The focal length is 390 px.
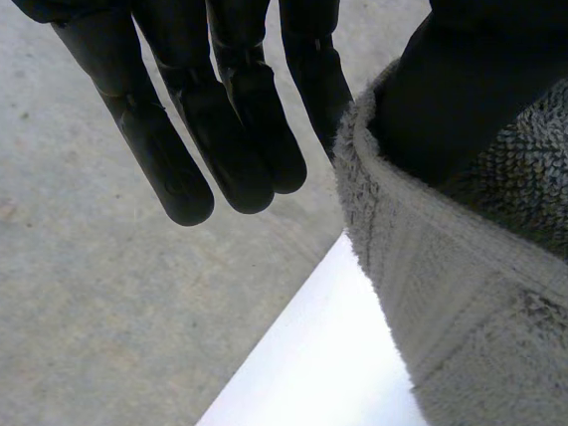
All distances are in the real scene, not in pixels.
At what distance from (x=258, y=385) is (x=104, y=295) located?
26.1 cm

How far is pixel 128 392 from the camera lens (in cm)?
57.2

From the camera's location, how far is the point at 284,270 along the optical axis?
664mm

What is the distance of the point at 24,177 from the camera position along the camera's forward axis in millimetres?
563

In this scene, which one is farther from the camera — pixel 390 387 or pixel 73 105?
pixel 73 105

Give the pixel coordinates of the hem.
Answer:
(423, 264)

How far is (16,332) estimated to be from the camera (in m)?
0.539

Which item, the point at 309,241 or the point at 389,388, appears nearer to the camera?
the point at 389,388

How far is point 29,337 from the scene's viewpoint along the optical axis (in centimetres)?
54.3

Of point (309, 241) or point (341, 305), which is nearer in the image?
point (341, 305)

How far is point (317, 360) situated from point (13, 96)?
0.560 m

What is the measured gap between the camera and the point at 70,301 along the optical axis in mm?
563

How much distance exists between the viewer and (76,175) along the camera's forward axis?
584mm

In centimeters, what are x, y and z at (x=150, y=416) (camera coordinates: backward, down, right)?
(-57.7, 30.2, -19.7)

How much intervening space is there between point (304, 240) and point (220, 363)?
244 millimetres

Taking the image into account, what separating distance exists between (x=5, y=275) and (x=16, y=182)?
0.427ft

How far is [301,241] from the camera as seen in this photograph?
68.0 centimetres

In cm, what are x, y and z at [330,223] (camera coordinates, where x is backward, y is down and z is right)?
(-70.0, 1.9, 8.4)
